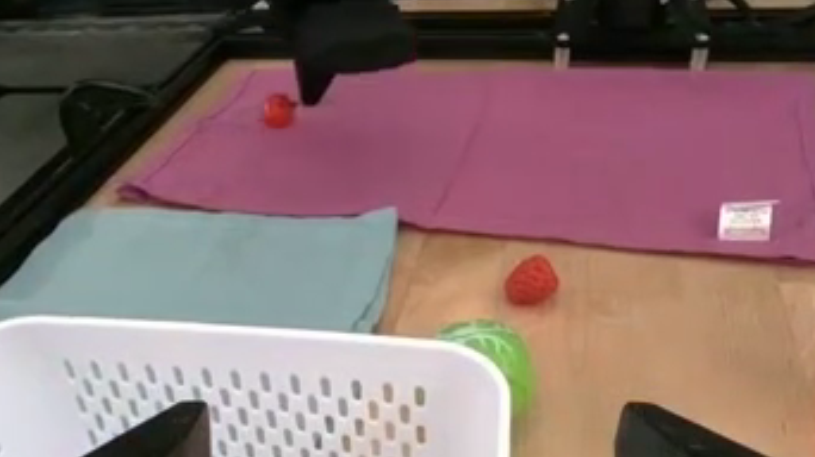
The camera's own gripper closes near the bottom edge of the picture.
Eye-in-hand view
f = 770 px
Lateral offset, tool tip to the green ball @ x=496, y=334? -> Right 51 millimetres
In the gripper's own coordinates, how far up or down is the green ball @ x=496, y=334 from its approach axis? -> Down 66 millimetres
